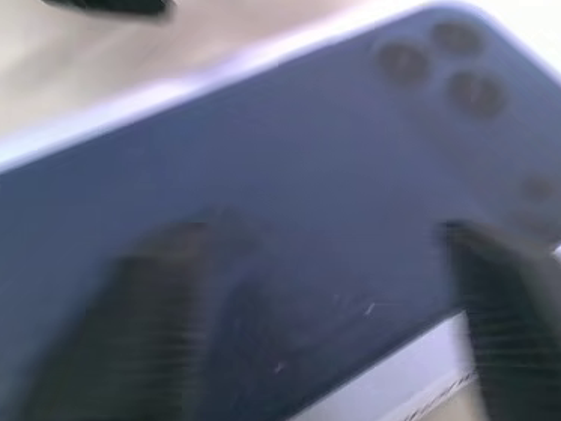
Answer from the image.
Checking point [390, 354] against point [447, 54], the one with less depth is point [390, 354].
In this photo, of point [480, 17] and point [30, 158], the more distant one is point [480, 17].
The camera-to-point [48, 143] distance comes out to 0.142 m.
